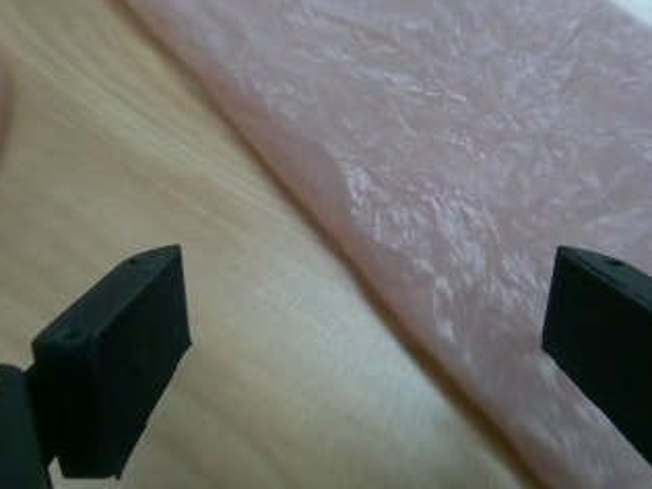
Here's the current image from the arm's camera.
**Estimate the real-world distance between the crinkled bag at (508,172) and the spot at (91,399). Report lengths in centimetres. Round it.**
13 cm

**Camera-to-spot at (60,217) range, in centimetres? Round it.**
15 cm

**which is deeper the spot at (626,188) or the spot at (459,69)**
the spot at (459,69)

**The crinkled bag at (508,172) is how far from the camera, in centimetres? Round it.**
15 cm

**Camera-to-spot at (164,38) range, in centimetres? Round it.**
18 cm

